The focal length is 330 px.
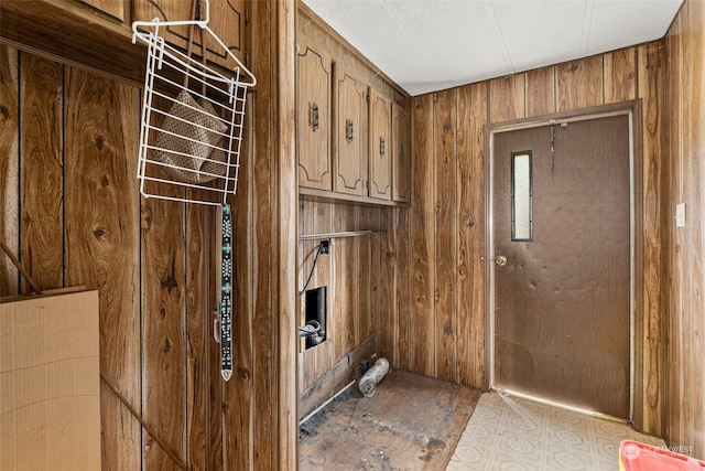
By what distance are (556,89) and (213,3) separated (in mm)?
2227

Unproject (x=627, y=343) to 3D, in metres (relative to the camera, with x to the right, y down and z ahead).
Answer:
(1.74, 0.68, 2.08)

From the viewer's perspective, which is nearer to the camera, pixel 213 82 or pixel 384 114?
pixel 213 82

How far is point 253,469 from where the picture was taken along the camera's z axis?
1.01 m

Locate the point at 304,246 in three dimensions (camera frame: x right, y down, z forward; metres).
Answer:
(-0.30, 0.07, 2.07)

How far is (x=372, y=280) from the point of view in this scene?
2.81m

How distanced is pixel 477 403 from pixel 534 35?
2382 mm

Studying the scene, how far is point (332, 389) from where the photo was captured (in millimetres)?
2324

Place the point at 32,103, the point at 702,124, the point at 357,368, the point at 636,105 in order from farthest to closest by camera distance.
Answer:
the point at 357,368 > the point at 636,105 > the point at 702,124 > the point at 32,103

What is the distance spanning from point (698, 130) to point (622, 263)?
3.03 feet

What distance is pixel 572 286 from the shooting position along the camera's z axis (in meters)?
2.22

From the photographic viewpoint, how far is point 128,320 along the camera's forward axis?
981 millimetres

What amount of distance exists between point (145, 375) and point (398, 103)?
2.43 m

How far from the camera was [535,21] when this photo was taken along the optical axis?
1.74 meters

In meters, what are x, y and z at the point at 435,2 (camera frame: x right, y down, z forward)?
(0.41, -1.13, 1.60)

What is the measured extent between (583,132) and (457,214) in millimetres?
963

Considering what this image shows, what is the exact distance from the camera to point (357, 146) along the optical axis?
6.68 ft

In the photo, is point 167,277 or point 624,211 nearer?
point 167,277

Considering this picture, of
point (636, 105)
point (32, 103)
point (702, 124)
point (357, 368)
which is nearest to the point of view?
point (32, 103)

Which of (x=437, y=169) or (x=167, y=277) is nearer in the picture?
(x=167, y=277)

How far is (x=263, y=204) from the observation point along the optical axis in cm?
98

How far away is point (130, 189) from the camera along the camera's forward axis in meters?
0.99

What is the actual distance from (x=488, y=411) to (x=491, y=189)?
157cm
